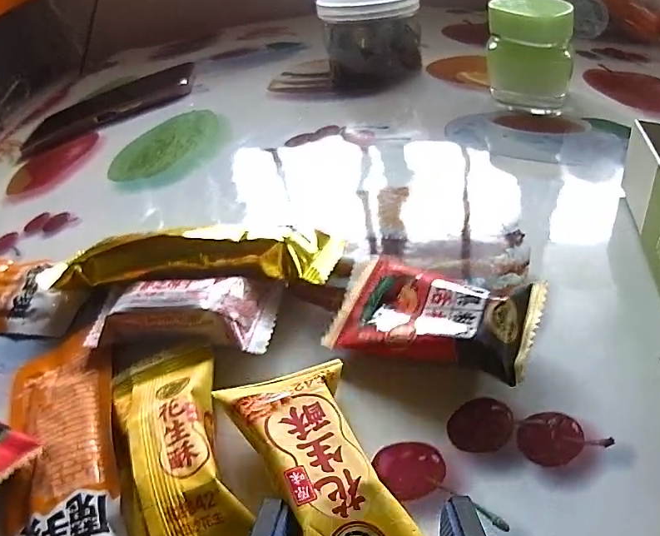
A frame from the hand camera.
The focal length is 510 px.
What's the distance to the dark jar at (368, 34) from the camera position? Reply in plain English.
It's roughly 32.2 cm from the lens.
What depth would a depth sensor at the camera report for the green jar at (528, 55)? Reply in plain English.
It's about 26.6 cm away.
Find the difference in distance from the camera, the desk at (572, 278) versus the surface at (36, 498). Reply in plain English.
The desk at (572, 278) is 3.8 cm farther back.
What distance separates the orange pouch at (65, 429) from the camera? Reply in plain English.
Somewhere near 15.2 cm.
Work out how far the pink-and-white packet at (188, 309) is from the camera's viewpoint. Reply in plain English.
Looks like 16.6 cm.
